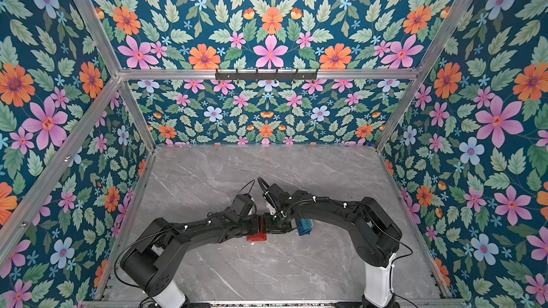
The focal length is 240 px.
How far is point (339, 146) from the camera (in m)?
1.26
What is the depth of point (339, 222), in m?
0.57
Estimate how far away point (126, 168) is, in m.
1.06
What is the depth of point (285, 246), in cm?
90.7
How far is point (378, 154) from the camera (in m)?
1.27
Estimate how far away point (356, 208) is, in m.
0.55
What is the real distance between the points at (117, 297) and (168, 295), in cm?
35.8
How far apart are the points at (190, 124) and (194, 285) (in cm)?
71.8
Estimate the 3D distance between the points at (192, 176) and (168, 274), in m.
0.67
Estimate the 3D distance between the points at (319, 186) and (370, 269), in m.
0.53
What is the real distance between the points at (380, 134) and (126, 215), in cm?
126.7
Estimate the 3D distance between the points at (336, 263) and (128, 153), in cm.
99.0
